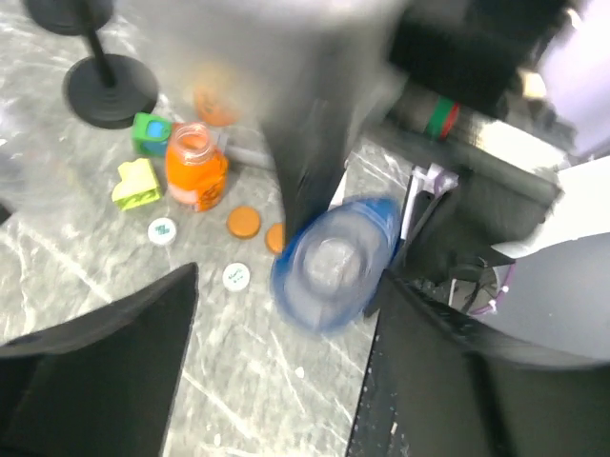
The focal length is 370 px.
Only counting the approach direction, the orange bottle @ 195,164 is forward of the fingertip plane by 8.0 in.
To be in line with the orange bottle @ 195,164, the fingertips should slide 4.1 in to the left.
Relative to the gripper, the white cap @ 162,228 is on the left.
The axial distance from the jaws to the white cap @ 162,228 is 7.3 in.
